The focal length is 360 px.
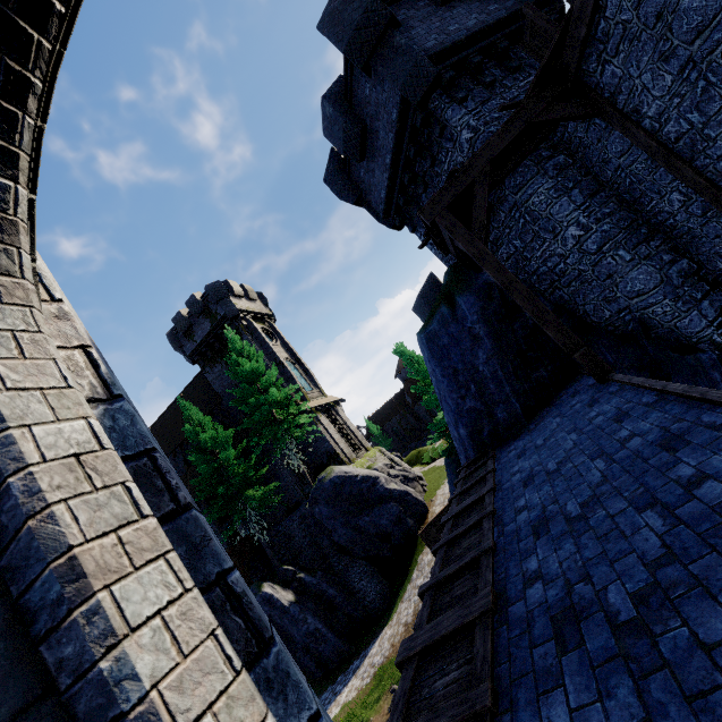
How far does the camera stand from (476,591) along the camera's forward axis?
144 inches

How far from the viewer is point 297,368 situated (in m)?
34.3

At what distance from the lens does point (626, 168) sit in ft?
25.2

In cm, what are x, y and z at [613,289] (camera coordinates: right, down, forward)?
(597, -168, 857)

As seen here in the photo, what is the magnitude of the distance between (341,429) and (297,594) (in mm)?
13221

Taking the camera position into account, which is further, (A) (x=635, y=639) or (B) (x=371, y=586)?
(B) (x=371, y=586)

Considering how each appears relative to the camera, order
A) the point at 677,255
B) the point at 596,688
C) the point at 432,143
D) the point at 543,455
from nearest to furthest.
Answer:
the point at 596,688 < the point at 543,455 < the point at 677,255 < the point at 432,143

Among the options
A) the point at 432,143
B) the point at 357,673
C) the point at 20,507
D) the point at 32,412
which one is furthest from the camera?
the point at 357,673

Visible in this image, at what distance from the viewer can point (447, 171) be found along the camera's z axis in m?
10.6

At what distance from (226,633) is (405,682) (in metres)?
2.97

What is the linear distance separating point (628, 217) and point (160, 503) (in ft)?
35.1

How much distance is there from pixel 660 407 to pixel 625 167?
20.0 feet

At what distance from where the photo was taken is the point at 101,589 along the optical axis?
671 millimetres

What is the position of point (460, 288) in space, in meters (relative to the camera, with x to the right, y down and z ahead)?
(2.63, -1.91, 9.56)

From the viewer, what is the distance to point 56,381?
0.89 m

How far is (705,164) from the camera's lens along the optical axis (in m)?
6.05

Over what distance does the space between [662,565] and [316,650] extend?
24.5 m

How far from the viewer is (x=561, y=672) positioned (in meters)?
2.18

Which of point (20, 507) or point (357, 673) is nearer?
point (20, 507)

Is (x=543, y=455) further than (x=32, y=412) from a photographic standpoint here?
Yes

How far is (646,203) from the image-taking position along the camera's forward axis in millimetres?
8004

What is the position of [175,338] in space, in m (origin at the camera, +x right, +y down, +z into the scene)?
(-17.26, -2.09, 33.67)

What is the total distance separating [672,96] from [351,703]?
22.6m
